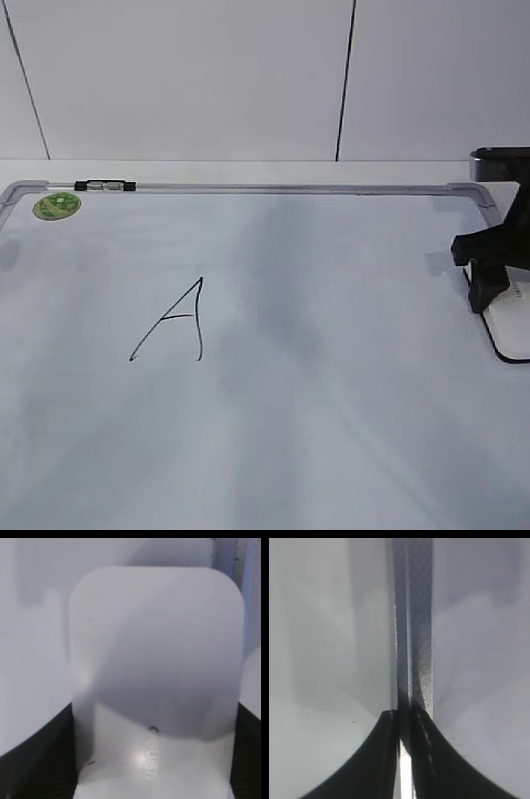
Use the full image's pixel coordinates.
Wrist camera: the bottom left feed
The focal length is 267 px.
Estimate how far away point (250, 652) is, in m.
0.136
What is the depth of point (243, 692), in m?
0.141
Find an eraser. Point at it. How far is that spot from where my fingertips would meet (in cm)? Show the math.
Where the fingertips would meet: at (152, 715), depth ≈ 12.1 cm
Eraser: at (154, 647), depth ≈ 9.2 cm
Ahead = object depth - fingertip depth = 9.2 - 12.1 = -2.9 cm
Right of the fingertips ≈ 0.1 cm
Down from the fingertips ≈ -2.9 cm
Distance = √(ahead² + right² + down²) = √((-2.9)² + 0.1² + (-2.9)²) = 4.1 cm
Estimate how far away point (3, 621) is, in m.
0.128
